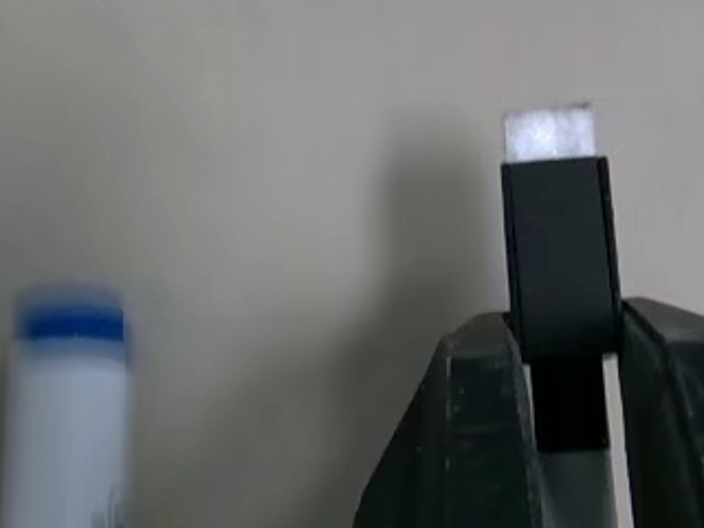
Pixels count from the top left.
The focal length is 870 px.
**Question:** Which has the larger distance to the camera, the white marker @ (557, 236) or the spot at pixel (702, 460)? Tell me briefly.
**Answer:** The white marker @ (557, 236) is further away.

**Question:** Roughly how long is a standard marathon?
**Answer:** About 42.2 kilometres

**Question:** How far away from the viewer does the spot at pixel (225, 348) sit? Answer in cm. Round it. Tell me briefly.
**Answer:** Roughly 12 centimeters from the viewpoint.

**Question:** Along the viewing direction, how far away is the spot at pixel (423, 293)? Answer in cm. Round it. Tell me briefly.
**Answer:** The spot at pixel (423, 293) sits about 12 centimeters away.

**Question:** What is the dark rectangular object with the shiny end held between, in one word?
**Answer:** Jaws

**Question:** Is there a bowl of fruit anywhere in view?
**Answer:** No, there isn't.

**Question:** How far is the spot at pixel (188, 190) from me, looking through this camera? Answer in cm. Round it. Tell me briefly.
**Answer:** 13 centimeters or so.

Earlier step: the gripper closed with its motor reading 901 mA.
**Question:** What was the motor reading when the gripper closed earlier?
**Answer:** 901 mA

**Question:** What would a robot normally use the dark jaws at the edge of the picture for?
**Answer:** They are used to grip and hold objects.

